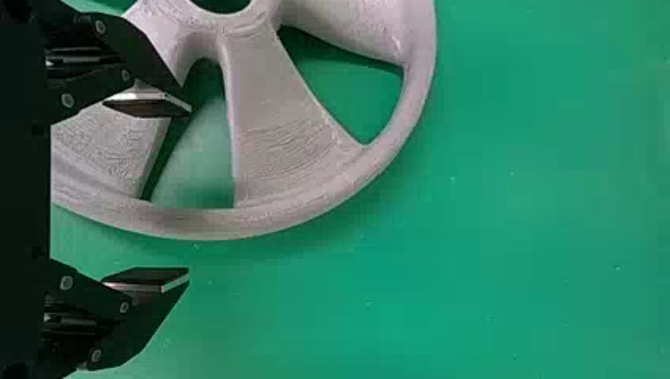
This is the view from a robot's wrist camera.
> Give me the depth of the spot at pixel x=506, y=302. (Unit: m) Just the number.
0.273
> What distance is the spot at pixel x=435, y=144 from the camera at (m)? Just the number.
0.286
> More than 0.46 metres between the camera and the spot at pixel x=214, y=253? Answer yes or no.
No
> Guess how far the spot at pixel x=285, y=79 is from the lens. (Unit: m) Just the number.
0.249
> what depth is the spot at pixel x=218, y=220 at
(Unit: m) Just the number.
0.211
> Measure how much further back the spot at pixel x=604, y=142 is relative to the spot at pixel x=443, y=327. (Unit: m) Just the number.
0.075
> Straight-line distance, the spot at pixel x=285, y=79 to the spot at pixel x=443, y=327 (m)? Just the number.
0.220
